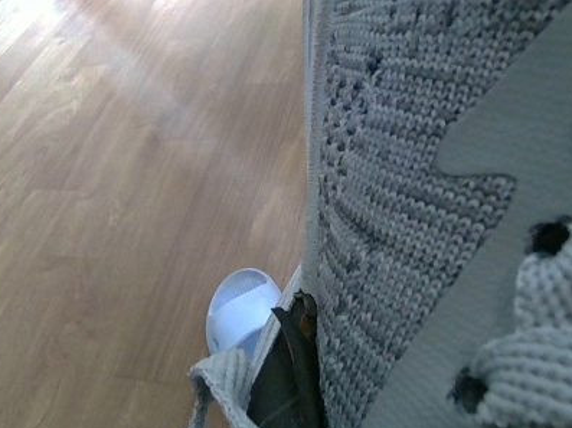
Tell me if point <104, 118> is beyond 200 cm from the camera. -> nope
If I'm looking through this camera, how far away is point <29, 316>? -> 78.5 cm
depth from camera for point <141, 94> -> 106.8 cm
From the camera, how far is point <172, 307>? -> 72.5 cm
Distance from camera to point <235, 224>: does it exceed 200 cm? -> nope
